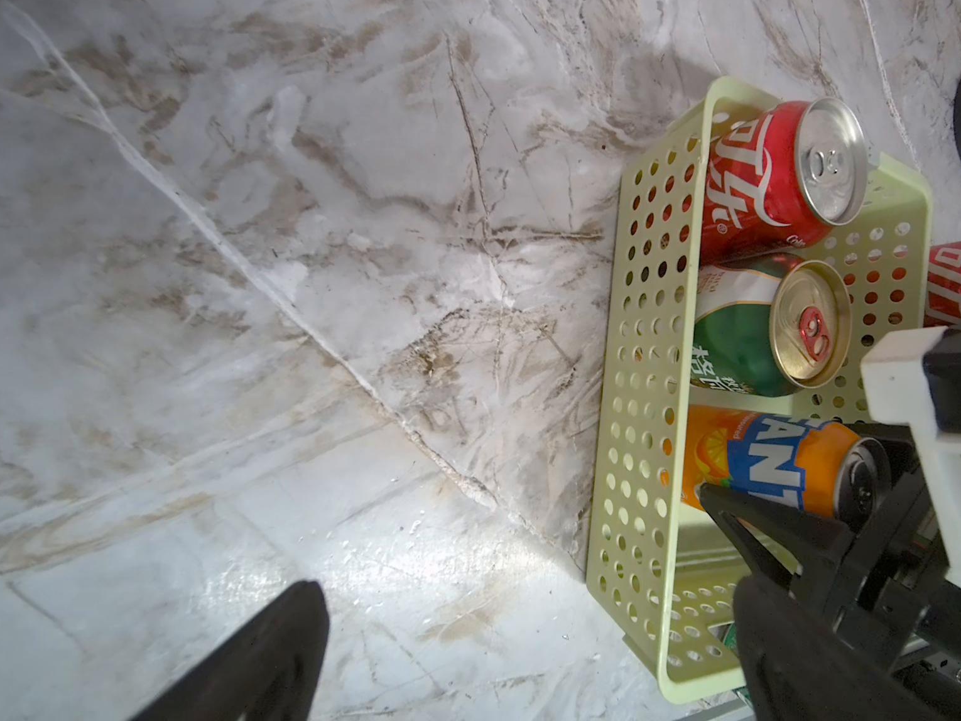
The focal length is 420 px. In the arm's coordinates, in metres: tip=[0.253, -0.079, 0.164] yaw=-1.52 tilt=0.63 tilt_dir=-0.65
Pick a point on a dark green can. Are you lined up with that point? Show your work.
Dark green can: at (741, 333)
Going straight down, the gripper lands at: (411, 458)
Offset right in the image ≈ 0.125 m
Offset up in the image ≈ 0.062 m
Image right, in the arm's axes = (cos(yaw), sin(yaw)) = (cos(-1.52), sin(-1.52)) = (0.051, -0.999)
Image up, in the arm's axes = (-sin(yaw), cos(yaw)) = (0.999, 0.051)
Move = offset right × image right + offset up × image up = 0.125 × (0.051, -0.999) + 0.062 × (0.999, 0.051) = (0.068, -0.122) m
New position = tip + move = (0.253, -0.079) + (0.068, -0.122) = (0.321, -0.201) m
Distance to move = √(0.068² + (-0.122)²) = 0.140 m
Lined up (within 0.02 m)? 0.140 ≥ 0.02, so no
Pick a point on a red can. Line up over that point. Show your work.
Red can: at (775, 176)
Going straight down, the gripper lands at: (411, 458)
Offset right in the image ≈ 0.138 m
Offset up in the image ≈ 0.126 m
Image right, in the arm's axes = (cos(yaw), sin(yaw)) = (cos(-1.52), sin(-1.52)) = (0.051, -0.999)
Image up, in the arm's axes = (-sin(yaw), cos(yaw)) = (0.999, 0.051)
Move = offset right × image right + offset up × image up = 0.138 × (0.051, -0.999) + 0.126 × (0.999, 0.051) = (0.133, -0.131) m
New position = tip + move = (0.253, -0.079) + (0.133, -0.131) = (0.386, -0.210) m
Distance to move = √(0.133² + (-0.131)²) = 0.187 m
Already lined up (within 0.02 m)? 0.187 ≥ 0.02, so no
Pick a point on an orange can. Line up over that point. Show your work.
Orange can: at (775, 467)
Going straight down, the gripper lands at: (411, 458)
Offset right in the image ≈ 0.165 m
Offset up in the image ≈ -0.001 m
Image right, in the arm's axes = (cos(yaw), sin(yaw)) = (cos(-1.52), sin(-1.52)) = (0.051, -0.999)
Image up, in the arm's axes = (-sin(yaw), cos(yaw)) = (0.999, 0.051)
Move = offset right × image right + offset up × image up = 0.165 × (0.051, -0.999) + (-0.001) × (0.999, 0.051) = (0.007, -0.165) m
New position = tip + move = (0.253, -0.079) + (0.007, -0.165) = (0.260, -0.244) m
Distance to move = √(0.007² + (-0.165)²) = 0.165 m
Already lined up (within 0.02 m)? 0.165 ≥ 0.02, so no
